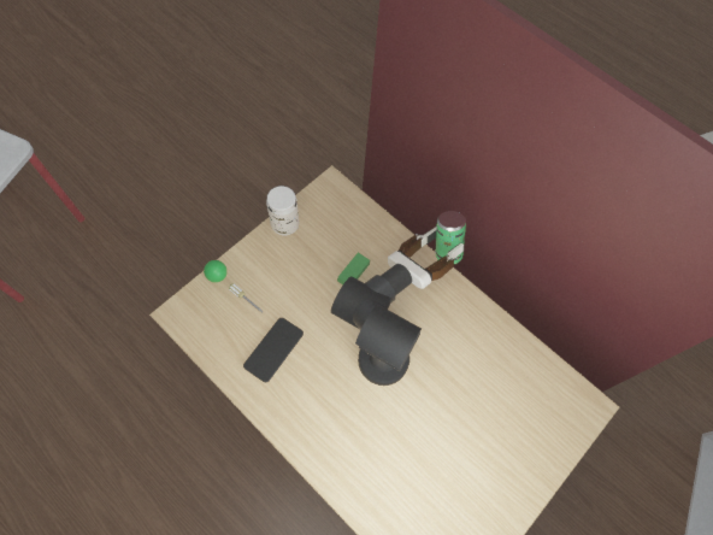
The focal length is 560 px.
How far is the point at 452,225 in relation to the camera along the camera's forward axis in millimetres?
1270

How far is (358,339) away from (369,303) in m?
0.10

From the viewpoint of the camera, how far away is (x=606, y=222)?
3.875 ft

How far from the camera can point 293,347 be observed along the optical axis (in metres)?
1.34

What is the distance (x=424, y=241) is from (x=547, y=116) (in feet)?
1.27

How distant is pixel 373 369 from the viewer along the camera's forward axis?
1302 mm

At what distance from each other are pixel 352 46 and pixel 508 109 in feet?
5.74

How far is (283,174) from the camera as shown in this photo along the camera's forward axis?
7.849ft

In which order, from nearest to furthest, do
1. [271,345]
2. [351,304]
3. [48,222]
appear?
[351,304], [271,345], [48,222]

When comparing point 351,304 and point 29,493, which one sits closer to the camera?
point 351,304

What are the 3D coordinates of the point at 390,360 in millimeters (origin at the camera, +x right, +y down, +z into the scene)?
(67, 182, 1089)

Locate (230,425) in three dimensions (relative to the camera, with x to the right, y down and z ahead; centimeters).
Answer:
(-43.7, 55.0, 194.1)

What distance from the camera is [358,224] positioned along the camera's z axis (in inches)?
59.22

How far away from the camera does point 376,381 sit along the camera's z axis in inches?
50.92

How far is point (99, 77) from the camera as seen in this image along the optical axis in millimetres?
2571

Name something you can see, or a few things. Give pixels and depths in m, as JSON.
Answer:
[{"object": "jar", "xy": [283, 210], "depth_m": 1.366}, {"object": "can", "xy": [449, 233], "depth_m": 1.271}, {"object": "phone", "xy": [273, 350], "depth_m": 1.339}, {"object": "block", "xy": [354, 268], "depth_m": 1.420}]

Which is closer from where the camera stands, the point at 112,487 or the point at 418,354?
the point at 418,354

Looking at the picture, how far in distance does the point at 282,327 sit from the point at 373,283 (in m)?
0.29
